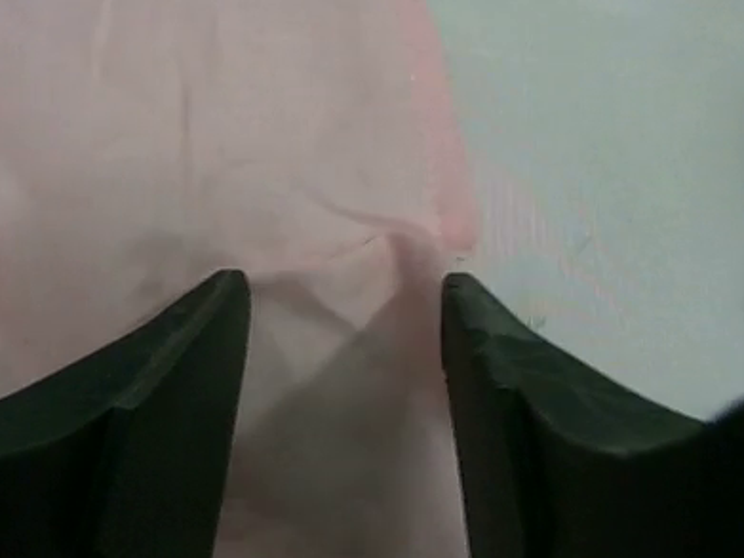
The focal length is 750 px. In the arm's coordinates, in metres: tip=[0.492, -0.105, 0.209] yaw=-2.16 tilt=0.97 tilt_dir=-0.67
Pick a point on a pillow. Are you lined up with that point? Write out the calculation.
Pillow: at (176, 80)
Going straight down, the gripper lands at: (338, 284)
Error right in the image ≈ -0.039 m
Error up in the image ≈ 0.049 m
Image right, in the arm's axes = (cos(yaw), sin(yaw)) = (cos(-2.16), sin(-2.16)) = (-0.556, -0.831)
Image up, in the arm's axes = (-sin(yaw), cos(yaw)) = (0.831, -0.556)
Move = error right · image right + error up · image up = -0.039 · (-0.556, -0.831) + 0.049 · (0.831, -0.556) = (0.062, 0.005) m
New position = tip + move = (0.492, -0.105) + (0.062, 0.005) = (0.554, -0.100) m
Length of the move = √(0.062² + 0.005²) = 0.062 m
Lined up (within 0.02 m)? 0.062 ≥ 0.02, so no
